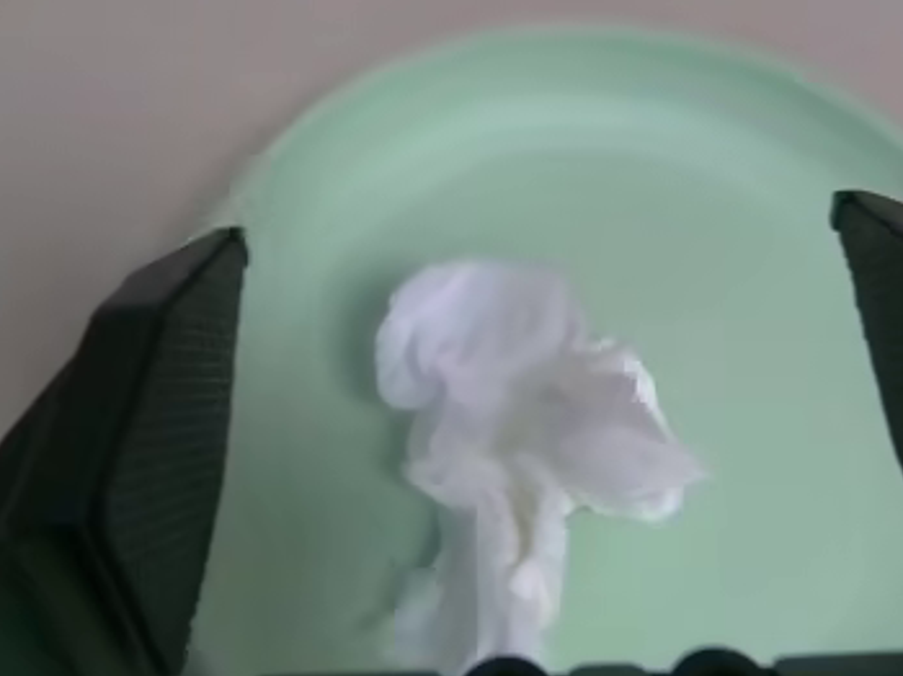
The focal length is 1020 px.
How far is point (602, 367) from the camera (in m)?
0.21
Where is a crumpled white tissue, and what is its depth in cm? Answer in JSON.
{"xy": [519, 442], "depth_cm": 20.7}
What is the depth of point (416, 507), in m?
0.20
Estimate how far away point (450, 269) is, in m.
0.22
